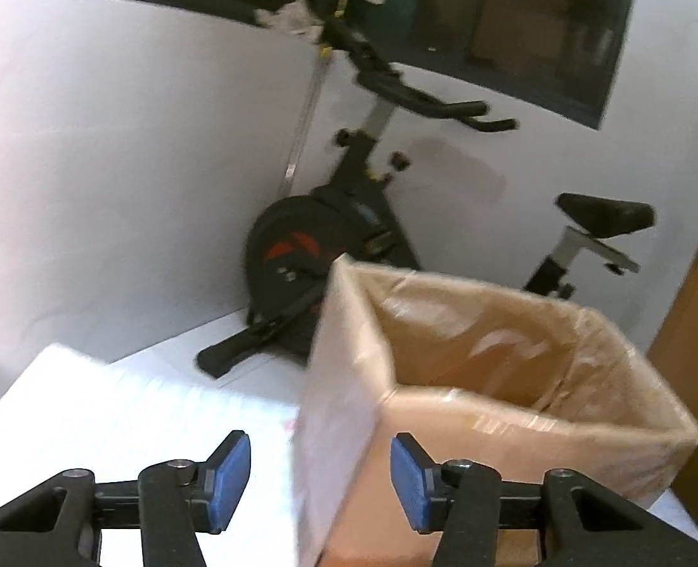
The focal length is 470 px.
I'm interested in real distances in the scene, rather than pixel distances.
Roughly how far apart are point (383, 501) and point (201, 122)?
120.5cm

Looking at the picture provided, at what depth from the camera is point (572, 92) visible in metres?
1.213

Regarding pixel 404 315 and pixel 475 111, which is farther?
pixel 475 111

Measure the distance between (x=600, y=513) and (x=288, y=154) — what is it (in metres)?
1.605

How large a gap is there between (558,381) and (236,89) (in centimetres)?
119.0

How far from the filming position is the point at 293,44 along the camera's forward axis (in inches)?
54.86

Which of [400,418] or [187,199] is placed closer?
[400,418]

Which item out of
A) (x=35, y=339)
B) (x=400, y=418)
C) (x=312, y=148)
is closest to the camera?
(x=400, y=418)

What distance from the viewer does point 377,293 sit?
37.8 centimetres

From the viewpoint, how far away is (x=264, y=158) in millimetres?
1487

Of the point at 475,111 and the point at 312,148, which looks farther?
the point at 312,148

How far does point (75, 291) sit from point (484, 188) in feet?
3.813

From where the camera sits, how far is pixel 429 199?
1442 mm

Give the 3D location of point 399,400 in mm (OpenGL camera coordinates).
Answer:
(24, -55, -218)

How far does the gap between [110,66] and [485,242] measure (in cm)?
111.4

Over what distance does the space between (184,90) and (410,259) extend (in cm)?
74.2

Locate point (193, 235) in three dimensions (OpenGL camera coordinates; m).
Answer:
(-0.460, 0.148, -1.356)

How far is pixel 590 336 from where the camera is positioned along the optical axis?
16.83 inches

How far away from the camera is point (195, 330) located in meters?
1.548

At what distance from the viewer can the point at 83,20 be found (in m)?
0.793

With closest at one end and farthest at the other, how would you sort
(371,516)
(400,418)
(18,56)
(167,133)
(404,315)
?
(400,418)
(371,516)
(404,315)
(18,56)
(167,133)

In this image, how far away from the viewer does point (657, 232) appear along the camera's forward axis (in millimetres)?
1091

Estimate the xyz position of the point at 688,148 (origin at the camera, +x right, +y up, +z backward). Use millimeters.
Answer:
(918, 390, -1004)
